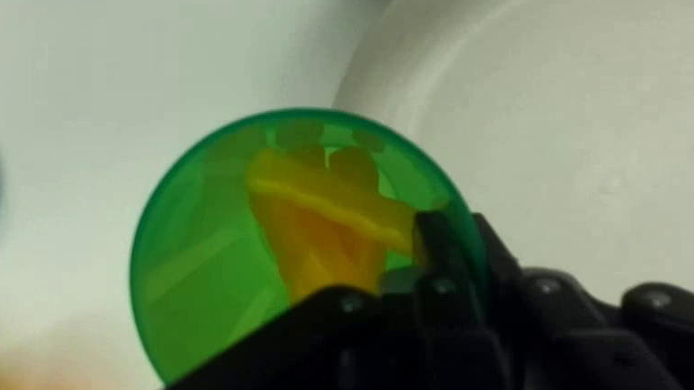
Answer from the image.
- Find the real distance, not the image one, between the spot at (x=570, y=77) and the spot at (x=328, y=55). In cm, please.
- 10.6 centimeters
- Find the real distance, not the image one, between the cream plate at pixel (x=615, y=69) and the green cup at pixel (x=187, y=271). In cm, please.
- 20.4 centimeters
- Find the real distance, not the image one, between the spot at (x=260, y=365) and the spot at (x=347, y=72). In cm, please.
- 18.9 centimeters
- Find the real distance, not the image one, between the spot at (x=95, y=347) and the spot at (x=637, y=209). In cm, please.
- 28.7 centimeters
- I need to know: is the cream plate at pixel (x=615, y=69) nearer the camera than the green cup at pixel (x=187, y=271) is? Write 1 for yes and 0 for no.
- 0
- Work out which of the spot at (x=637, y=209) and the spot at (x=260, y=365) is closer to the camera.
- The spot at (x=260, y=365)
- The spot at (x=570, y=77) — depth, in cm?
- 28.9 centimeters
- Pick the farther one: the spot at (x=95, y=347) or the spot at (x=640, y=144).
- The spot at (x=95, y=347)
